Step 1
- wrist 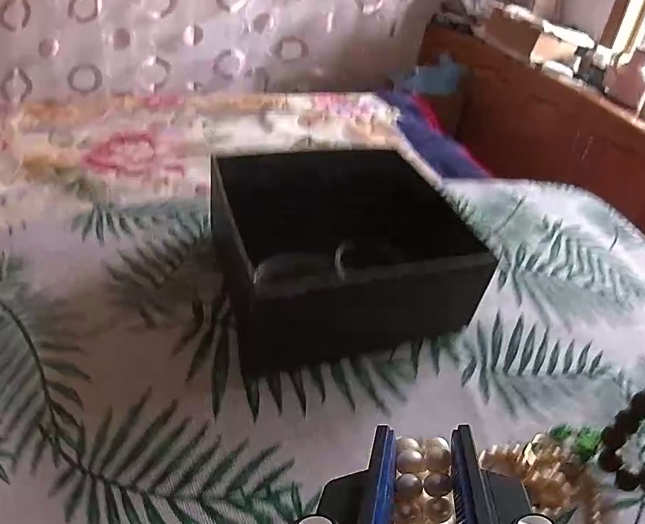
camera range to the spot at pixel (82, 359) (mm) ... 212
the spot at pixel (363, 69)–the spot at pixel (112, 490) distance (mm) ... 2208
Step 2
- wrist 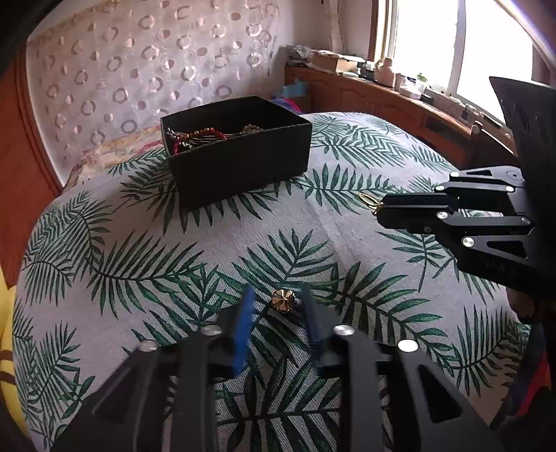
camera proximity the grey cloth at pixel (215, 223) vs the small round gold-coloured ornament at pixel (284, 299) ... small round gold-coloured ornament
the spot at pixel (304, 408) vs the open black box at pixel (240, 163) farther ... open black box at pixel (240, 163)
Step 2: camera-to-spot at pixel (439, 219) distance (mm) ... 101
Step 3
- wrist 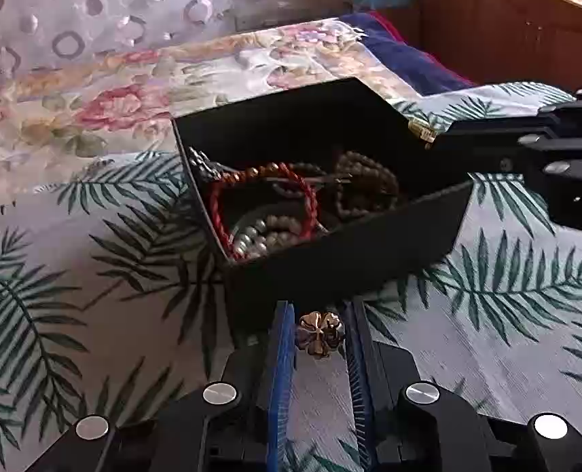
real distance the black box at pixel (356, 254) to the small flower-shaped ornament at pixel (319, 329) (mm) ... 71
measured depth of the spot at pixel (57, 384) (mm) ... 184
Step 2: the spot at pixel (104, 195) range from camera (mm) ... 198
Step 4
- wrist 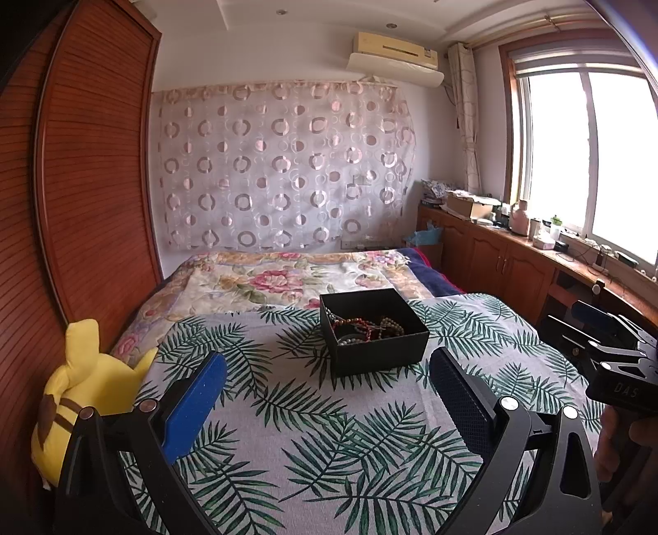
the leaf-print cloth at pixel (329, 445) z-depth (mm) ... 224
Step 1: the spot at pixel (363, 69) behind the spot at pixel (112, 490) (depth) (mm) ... 1935
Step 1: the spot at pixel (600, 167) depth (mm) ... 1284
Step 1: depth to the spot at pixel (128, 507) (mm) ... 157
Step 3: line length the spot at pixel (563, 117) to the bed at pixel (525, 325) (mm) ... 112
